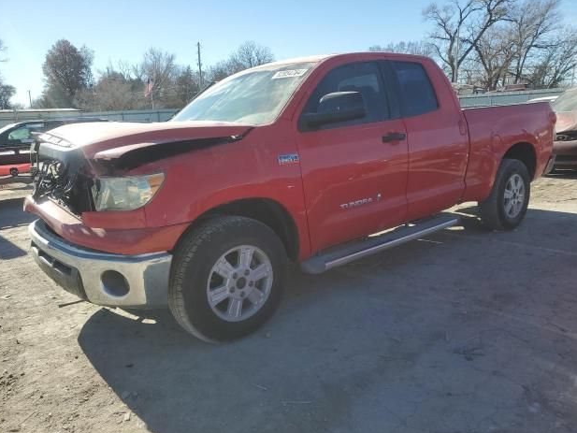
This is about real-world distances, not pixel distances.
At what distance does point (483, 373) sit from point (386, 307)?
107 centimetres

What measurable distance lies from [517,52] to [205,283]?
182ft

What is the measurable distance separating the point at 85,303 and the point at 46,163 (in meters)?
1.24

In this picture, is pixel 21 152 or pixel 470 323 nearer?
pixel 470 323

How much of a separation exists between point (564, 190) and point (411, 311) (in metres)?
6.08

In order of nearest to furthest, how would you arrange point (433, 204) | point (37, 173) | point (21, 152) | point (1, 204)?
point (37, 173) → point (433, 204) → point (1, 204) → point (21, 152)

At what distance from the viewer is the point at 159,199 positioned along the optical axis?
2.86 metres

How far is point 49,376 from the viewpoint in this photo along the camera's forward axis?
3.00m

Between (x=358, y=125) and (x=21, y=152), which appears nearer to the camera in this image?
(x=358, y=125)

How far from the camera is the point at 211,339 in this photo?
10.5ft

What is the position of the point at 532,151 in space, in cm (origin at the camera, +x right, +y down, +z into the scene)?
(299, -80, 584)

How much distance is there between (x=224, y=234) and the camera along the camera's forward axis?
3.08m

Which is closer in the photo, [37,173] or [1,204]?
[37,173]

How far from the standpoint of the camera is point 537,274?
4.38 meters

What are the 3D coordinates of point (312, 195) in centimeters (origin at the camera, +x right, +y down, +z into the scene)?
(18, -15, 356)

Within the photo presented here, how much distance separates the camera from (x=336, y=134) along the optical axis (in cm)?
370

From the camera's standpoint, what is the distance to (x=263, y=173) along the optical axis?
326 centimetres

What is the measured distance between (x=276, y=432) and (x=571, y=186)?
8145 mm

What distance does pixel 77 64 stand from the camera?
72.1 meters

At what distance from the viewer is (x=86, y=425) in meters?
2.51

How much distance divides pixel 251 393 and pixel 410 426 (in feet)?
2.94

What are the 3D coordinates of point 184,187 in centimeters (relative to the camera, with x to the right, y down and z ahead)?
(-64, -18, 292)

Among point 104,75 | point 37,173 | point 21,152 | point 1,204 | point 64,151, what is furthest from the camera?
point 104,75
